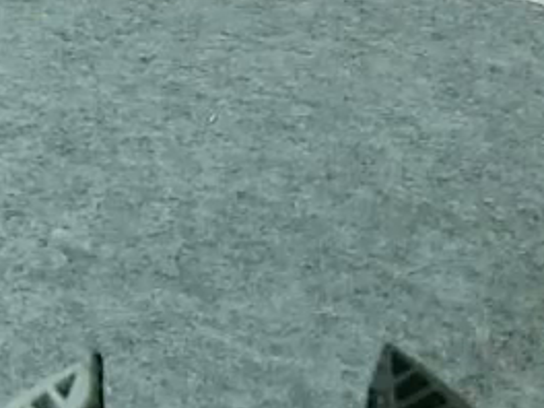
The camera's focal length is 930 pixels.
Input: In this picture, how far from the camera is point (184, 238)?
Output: 306 mm
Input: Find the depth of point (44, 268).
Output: 287 mm
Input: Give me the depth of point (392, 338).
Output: 282 mm
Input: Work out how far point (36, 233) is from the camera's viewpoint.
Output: 299 mm
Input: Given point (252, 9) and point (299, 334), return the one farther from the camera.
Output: point (252, 9)
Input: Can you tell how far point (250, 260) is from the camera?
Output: 301 mm
